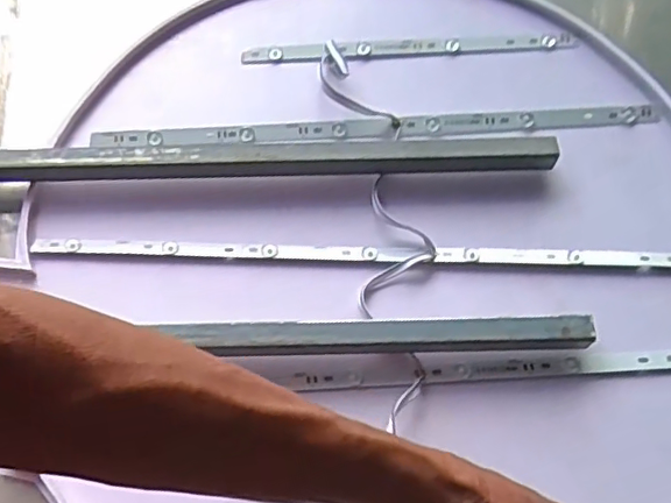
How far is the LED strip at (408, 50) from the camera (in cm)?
58.4
